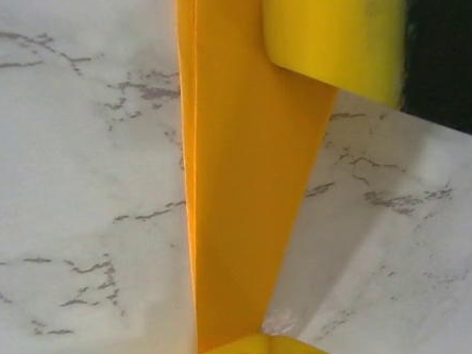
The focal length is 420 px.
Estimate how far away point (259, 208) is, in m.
0.09
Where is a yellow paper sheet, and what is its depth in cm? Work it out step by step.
Pixel: (255, 116)
Edges: (185, 164), (314, 158)
Size in the image = sqrt((314 - 185)^2 + (164 - 158)^2) = 129 px
True size: about 2.7 cm
Distance = focal length * true size / size in the image = 420 * 2.7 / 129 = 8.8 cm
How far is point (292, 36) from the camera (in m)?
0.07
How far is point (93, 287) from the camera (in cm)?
7.6
